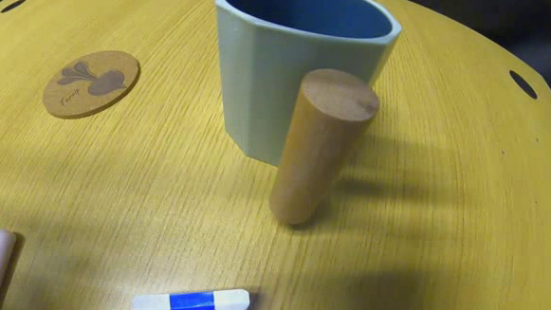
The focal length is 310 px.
What's the distance to the desk at (441, 257) from the camera position in millimetres? No need to be exact. 162
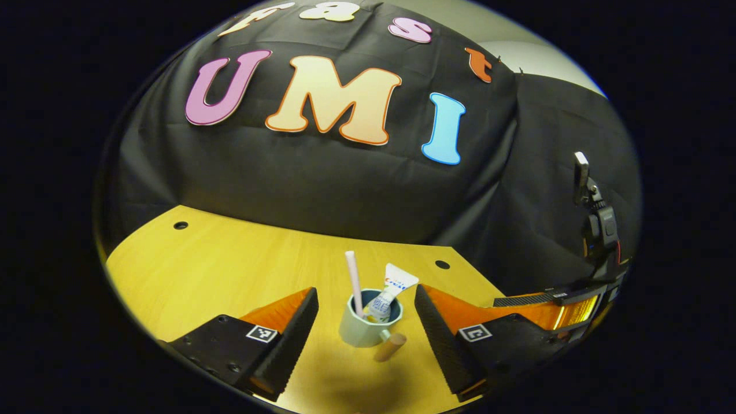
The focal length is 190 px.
What's the distance to the pink toothbrush at (354, 282) from the camera position in millimetres? No need to be exact. 240
